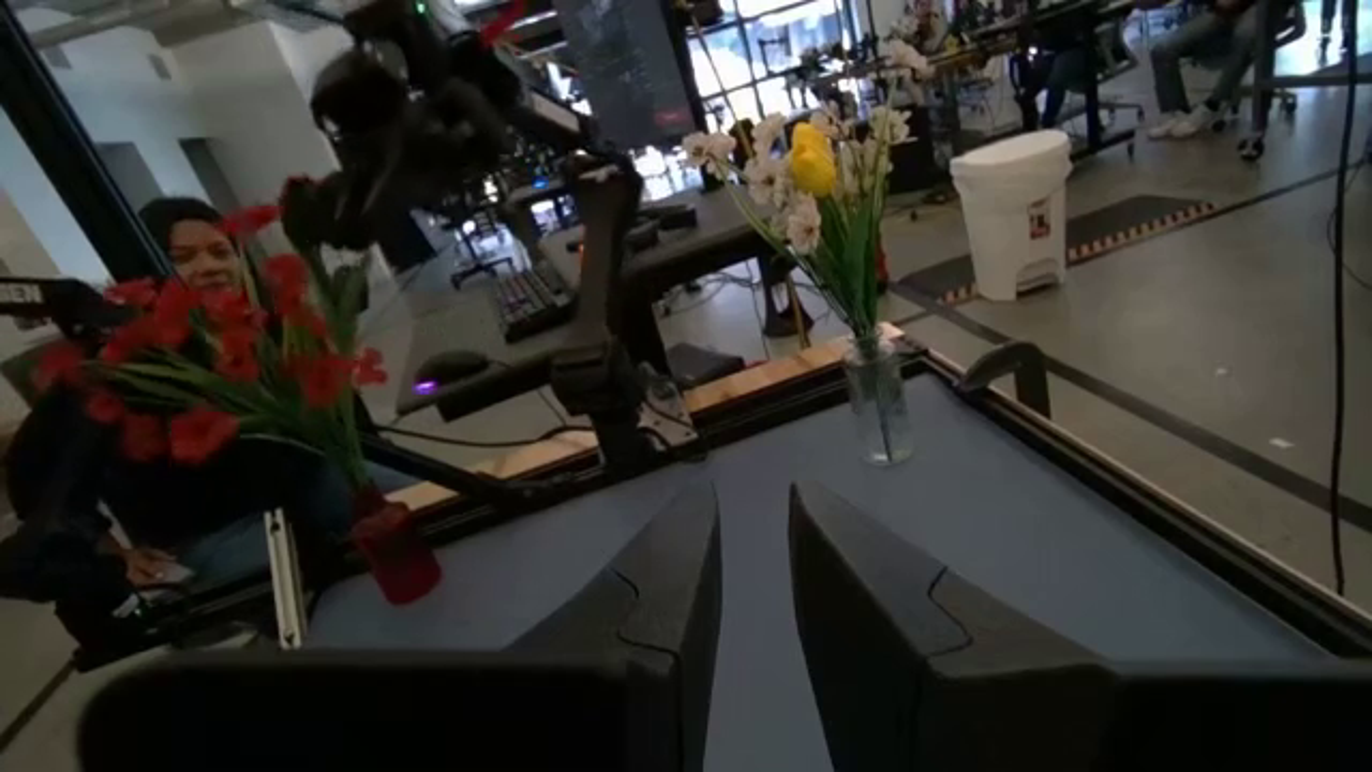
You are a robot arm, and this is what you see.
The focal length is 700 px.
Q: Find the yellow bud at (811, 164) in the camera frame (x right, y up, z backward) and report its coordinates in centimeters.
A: [9.0, 16.9, -51.8]
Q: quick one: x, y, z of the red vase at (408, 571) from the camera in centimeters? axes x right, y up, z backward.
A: [-28.5, -18.2, -69.9]
